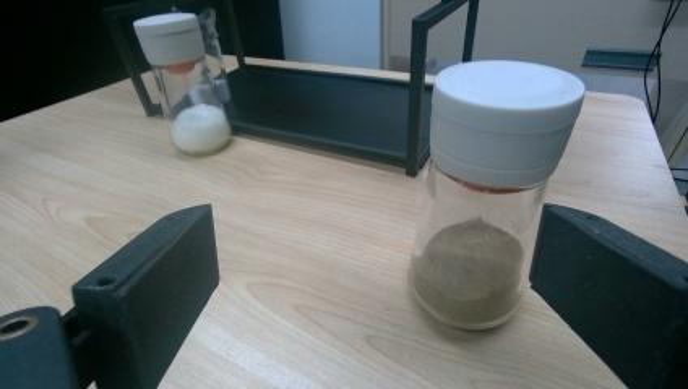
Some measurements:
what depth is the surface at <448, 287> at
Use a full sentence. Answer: The estimated depth of the surface at <448, 287> from the camera is 0.186 m.
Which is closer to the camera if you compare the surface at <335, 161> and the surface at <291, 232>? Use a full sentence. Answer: Of the surface at <335, 161> and the surface at <291, 232>, the shallower in depth is the surface at <291, 232>.
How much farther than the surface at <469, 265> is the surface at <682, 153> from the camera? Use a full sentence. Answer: Relative to the camera, the surface at <682, 153> is deeper than the surface at <469, 265> by 1.152 m.
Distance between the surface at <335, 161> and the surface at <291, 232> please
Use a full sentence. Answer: The direct distance between the surface at <335, 161> and the surface at <291, 232> works out to 0.109 m.
